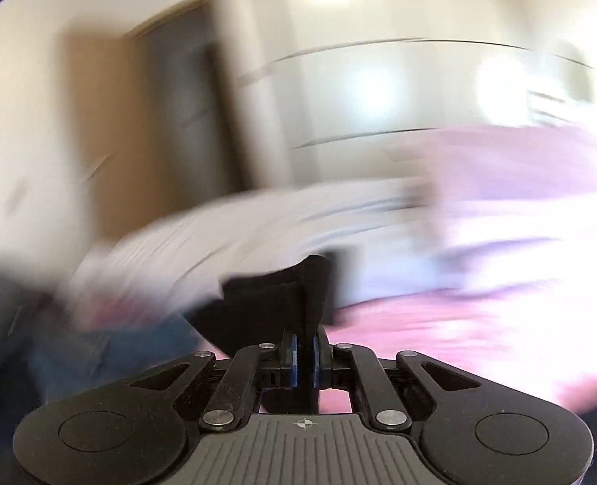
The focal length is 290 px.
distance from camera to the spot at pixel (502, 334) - 0.388 m
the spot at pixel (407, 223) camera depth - 0.565 m
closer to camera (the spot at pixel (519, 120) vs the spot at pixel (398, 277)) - the spot at pixel (398, 277)
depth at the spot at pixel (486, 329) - 0.409 m
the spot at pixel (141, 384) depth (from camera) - 0.067 m
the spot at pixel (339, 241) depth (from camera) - 0.579 m
